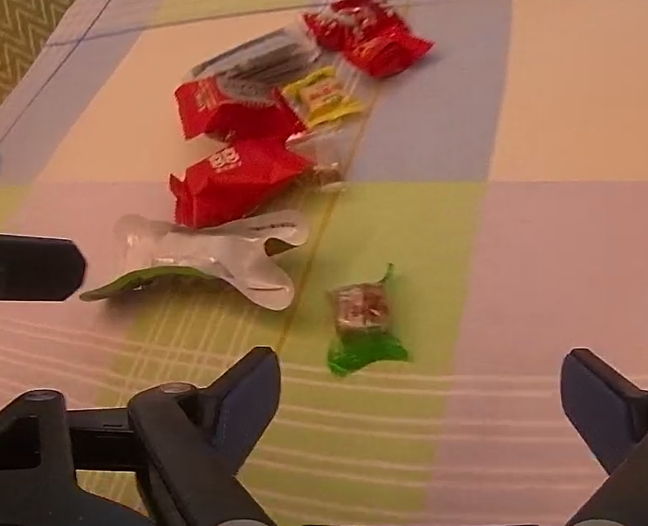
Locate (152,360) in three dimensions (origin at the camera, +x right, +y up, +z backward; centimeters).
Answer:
(-7.7, -4.4, -26.4)

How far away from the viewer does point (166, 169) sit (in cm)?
34.5

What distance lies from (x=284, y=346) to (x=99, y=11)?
0.435m

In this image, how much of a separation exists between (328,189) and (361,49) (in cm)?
9.8

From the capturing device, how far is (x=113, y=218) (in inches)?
13.08

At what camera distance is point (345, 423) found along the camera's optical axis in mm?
222

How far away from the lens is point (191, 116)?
30.5 centimetres

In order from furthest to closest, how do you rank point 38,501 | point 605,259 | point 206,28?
point 206,28, point 605,259, point 38,501

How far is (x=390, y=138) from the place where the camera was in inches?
12.14

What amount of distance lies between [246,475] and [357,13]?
28.4cm

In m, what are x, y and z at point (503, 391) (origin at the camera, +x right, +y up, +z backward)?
(0.063, -0.047, -0.210)

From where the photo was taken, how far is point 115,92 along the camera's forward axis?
41.9 centimetres

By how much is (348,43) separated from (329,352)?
213mm

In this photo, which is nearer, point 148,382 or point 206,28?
point 148,382

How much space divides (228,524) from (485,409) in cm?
16.2

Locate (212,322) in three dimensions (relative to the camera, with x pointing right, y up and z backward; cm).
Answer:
(-4.9, -2.6, -26.8)

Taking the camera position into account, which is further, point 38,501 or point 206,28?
point 206,28

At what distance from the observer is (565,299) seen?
0.738 ft

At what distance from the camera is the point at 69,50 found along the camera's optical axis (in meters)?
0.492

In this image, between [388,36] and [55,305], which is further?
[388,36]

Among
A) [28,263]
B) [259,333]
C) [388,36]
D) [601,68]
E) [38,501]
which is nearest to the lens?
[38,501]

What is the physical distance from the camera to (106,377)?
0.872ft

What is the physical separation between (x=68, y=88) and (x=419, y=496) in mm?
407
